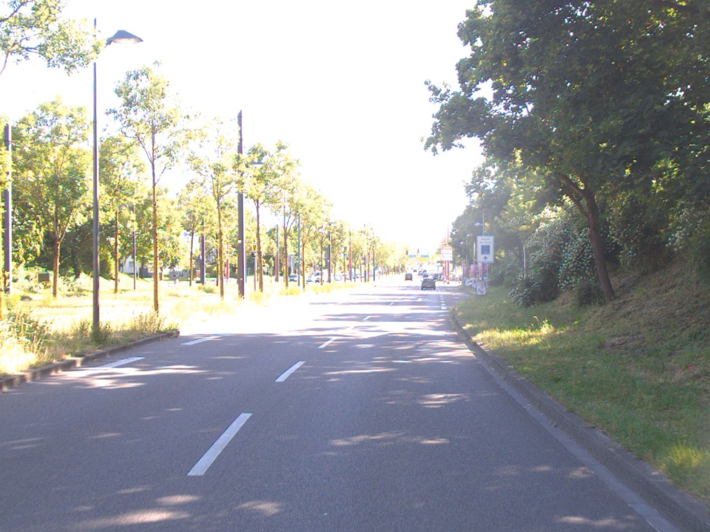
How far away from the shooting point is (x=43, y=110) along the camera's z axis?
43461 millimetres

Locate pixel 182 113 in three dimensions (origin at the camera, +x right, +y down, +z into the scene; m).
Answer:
(-4.64, -3.91, 23.10)

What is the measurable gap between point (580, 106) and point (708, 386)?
5.36 metres

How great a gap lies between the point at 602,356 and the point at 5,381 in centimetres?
854

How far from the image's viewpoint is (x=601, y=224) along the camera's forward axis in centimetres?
2413

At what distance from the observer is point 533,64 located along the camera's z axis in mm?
13373

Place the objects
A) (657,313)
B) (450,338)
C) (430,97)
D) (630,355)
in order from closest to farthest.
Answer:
(630,355)
(657,313)
(450,338)
(430,97)

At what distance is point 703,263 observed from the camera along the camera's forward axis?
542 inches

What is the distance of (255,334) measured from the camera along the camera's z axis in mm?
22695

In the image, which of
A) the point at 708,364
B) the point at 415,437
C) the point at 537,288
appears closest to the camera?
the point at 415,437

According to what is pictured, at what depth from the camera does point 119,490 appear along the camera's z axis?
6.22 meters

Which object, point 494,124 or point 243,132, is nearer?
point 494,124

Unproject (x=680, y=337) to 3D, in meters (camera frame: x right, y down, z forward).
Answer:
(5.36, 1.13, 13.89)

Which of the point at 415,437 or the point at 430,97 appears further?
the point at 430,97

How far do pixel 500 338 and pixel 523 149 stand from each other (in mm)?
5918

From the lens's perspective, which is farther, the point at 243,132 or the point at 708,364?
the point at 243,132

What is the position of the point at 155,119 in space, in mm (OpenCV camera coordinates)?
(-5265, -3696, 22741)

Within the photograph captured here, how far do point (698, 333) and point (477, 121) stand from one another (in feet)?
34.9

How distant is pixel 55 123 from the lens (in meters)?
44.2

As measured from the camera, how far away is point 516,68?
14824 millimetres

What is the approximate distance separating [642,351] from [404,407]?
5263 mm

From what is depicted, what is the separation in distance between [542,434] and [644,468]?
2.20 meters

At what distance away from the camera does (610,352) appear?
14.5 metres
